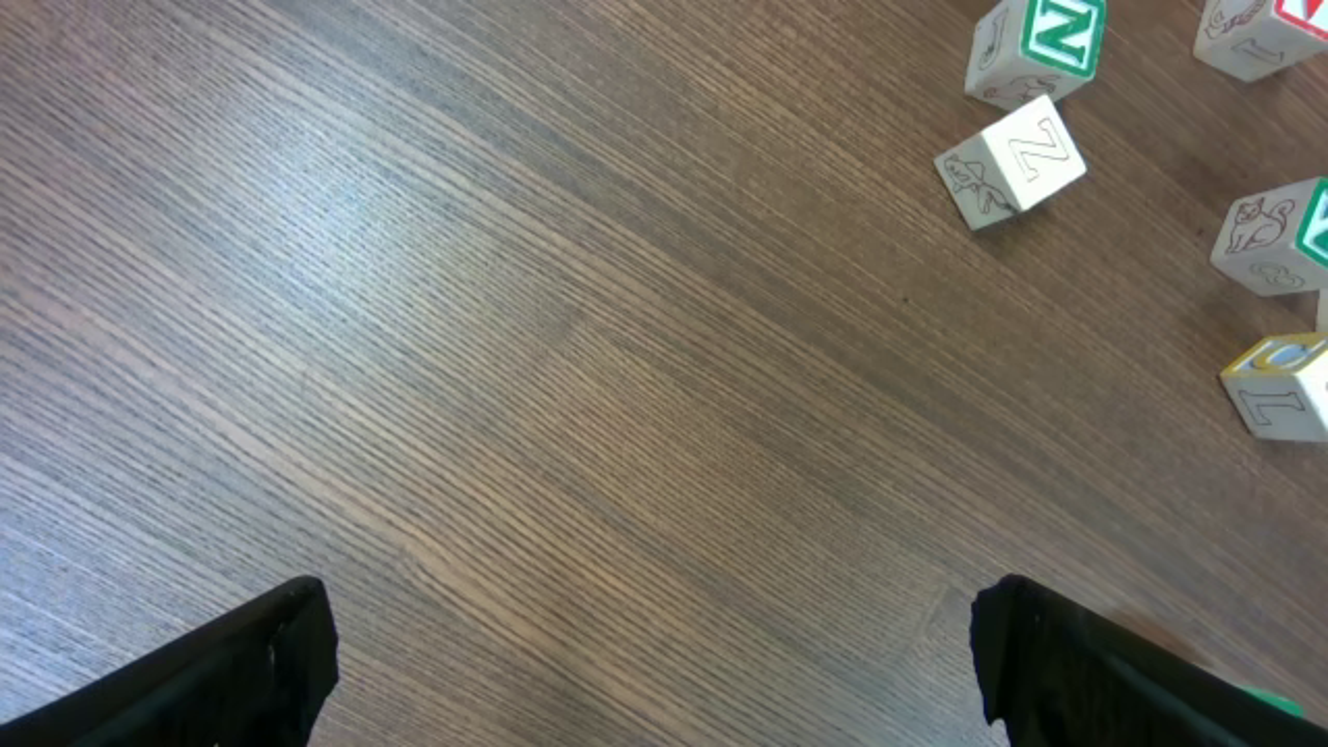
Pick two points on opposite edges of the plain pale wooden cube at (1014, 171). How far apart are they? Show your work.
Actual span: about 2.9 cm
Edges: (990, 128), (1033, 203)
Span in pixels = sqrt((1033 - 990)^2 + (203 - 128)^2) = 86 px
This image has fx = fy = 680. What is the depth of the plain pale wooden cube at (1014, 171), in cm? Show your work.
Distance = focal length * actual span / span in pixels = 680 * 2.9 / 86 = 22.9 cm
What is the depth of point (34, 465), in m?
0.195
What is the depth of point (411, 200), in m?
0.219
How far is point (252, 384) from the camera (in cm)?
20.7
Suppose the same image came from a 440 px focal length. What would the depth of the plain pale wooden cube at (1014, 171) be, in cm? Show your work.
Distance = focal length * actual span / span in pixels = 440 * 2.9 / 86 = 14.8 cm
